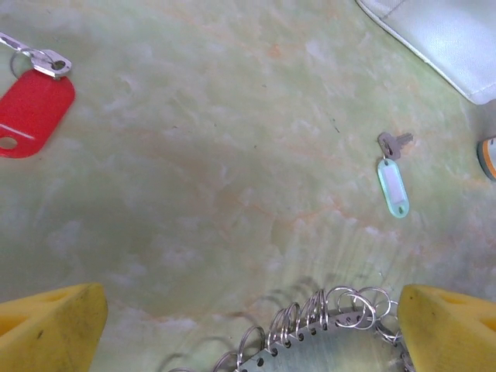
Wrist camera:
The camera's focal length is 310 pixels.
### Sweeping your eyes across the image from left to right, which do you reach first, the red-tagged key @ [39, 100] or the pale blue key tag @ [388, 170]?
the red-tagged key

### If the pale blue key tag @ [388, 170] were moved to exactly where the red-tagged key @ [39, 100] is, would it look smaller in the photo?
no

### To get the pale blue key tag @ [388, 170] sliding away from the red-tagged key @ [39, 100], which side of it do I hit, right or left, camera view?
left

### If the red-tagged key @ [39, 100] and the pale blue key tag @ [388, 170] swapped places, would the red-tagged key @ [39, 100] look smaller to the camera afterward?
yes

